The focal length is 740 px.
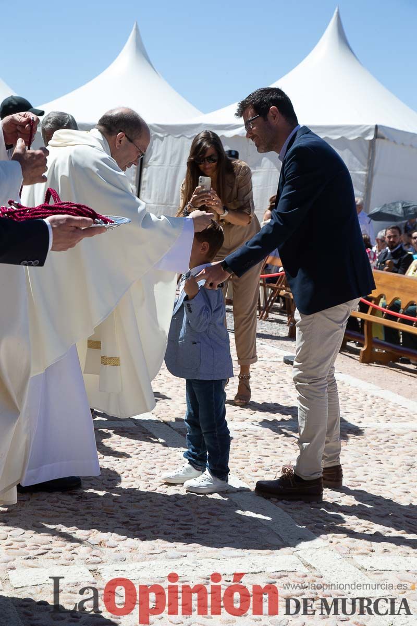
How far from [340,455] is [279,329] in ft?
20.6

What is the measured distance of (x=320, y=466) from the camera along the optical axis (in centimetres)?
422

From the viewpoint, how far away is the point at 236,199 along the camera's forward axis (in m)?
6.21

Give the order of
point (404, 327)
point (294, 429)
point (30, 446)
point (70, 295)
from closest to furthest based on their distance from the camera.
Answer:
point (30, 446), point (70, 295), point (294, 429), point (404, 327)

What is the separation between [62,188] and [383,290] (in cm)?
607

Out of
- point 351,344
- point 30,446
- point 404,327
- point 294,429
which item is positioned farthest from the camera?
point 351,344

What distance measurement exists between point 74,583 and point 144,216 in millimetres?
1942

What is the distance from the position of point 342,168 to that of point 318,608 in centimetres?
229

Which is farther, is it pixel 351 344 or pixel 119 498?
pixel 351 344

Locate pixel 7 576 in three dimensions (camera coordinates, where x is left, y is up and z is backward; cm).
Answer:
(83, -109, -307)

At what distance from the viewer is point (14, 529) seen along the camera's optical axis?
3.57 meters

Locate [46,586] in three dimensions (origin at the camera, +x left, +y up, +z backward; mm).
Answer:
(652, -1101, -2990)

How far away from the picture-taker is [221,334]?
4215mm

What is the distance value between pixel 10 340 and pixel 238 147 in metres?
12.6

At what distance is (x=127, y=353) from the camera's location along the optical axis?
426cm

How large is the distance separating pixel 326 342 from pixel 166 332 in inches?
37.6

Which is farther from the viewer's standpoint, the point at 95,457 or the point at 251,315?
the point at 251,315

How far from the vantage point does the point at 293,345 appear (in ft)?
33.1

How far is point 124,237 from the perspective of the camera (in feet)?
13.3

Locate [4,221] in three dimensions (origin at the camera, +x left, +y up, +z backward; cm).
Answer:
(70, 32, -256)

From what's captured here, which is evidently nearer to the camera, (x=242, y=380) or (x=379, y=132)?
(x=242, y=380)

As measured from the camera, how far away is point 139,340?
14.0 ft

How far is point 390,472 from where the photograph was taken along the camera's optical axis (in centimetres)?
488
